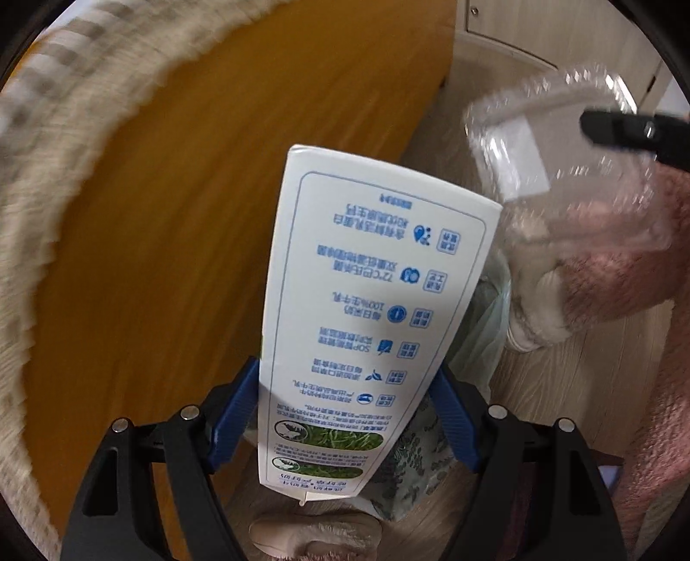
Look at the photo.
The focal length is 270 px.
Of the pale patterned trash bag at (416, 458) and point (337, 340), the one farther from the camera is the pale patterned trash bag at (416, 458).
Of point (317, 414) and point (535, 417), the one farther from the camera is point (535, 417).
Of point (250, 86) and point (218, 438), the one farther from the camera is point (250, 86).
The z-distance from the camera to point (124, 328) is 83 millimetres.
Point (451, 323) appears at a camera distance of 73 millimetres.
